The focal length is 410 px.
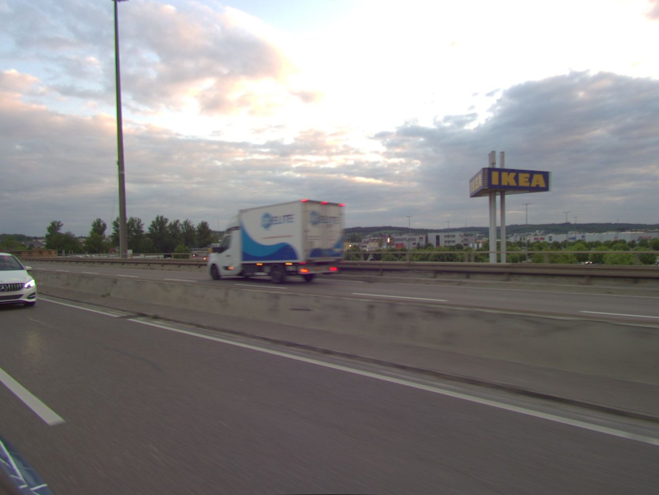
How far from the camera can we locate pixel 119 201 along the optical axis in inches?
1917

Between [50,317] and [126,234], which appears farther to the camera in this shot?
[126,234]

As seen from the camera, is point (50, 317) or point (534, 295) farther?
point (534, 295)

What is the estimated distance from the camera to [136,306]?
35.3 ft

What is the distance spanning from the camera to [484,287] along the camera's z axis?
1353 centimetres

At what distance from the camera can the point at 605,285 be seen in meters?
12.0

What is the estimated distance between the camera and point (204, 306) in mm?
9313

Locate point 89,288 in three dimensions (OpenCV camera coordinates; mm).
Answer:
(-8280, 1366, 14231)

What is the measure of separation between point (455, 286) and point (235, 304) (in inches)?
330

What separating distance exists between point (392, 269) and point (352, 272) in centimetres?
245

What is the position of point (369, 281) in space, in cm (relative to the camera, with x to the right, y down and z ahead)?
(168, 135, 1709)

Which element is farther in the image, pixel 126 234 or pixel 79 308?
pixel 126 234

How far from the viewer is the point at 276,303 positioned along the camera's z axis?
769cm

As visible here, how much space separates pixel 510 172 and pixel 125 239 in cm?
5492

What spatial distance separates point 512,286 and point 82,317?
12.3 meters

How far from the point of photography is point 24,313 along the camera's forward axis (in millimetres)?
10467

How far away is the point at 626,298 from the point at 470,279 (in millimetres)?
5234

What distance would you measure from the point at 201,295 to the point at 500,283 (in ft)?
31.3

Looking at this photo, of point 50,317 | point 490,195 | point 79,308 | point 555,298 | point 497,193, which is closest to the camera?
point 50,317

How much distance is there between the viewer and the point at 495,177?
61.9 meters

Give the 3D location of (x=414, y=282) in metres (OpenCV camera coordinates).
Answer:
(3.25, 1.30, 15.68)

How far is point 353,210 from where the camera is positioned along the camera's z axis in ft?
48.4

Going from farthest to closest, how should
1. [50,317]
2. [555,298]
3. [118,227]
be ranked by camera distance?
[118,227] → [555,298] → [50,317]
